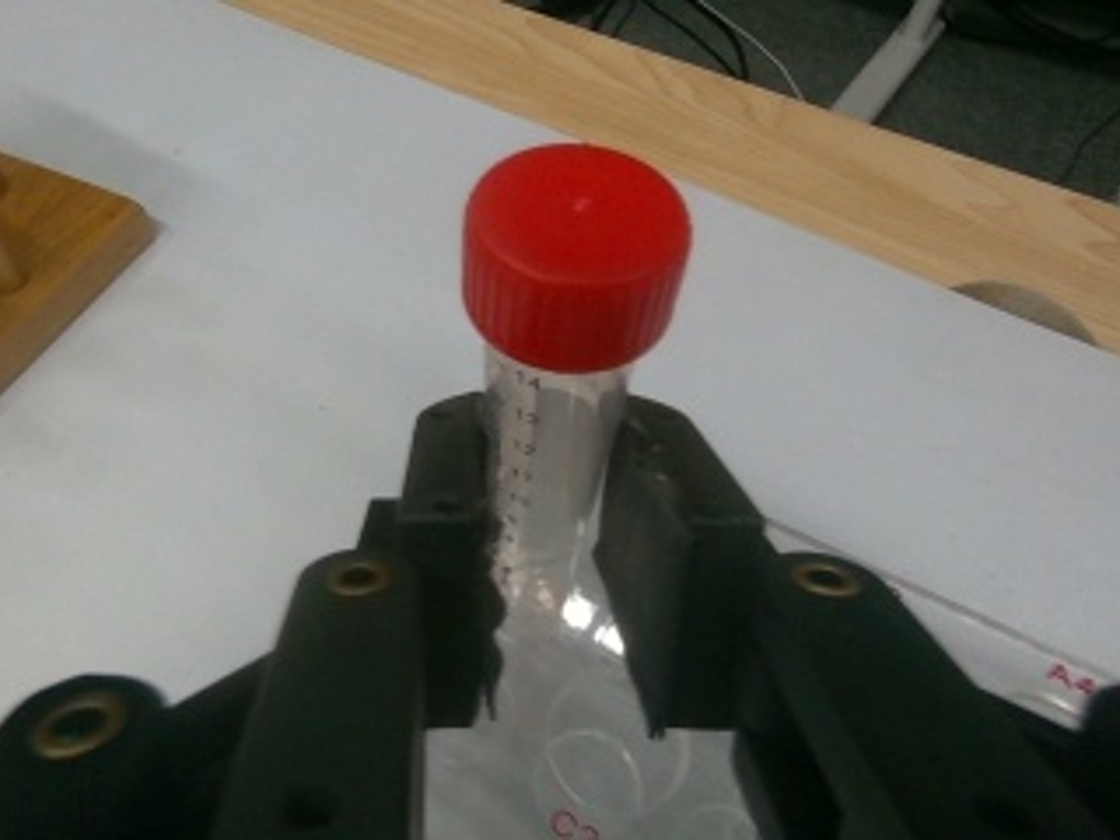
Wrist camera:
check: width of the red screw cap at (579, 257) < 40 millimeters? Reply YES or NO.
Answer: YES
